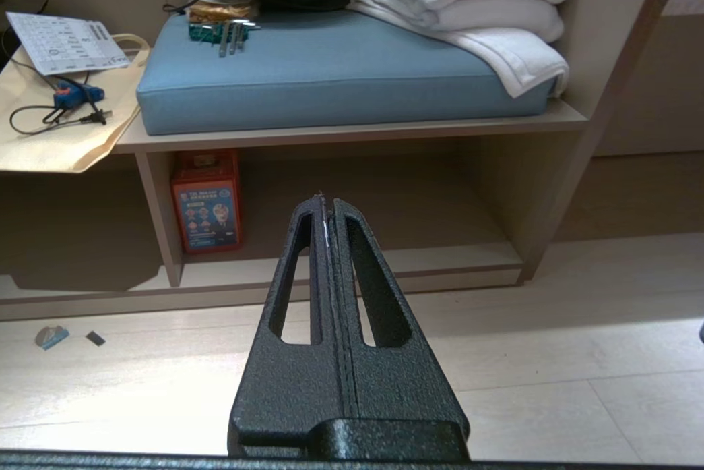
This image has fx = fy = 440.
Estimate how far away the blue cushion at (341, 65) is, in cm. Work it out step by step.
Real size ≈ 56.8 cm
Edges: (142, 76), (481, 59)
Size in the image = √((481 − 142)² + (76 − 59)²) = 339 px
Distance = focal length × real size / size in the image = 440 × 56.8 / 339 = 73.7 cm
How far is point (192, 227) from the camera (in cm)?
97.3
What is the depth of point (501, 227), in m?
1.067
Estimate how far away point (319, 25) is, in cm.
86.4
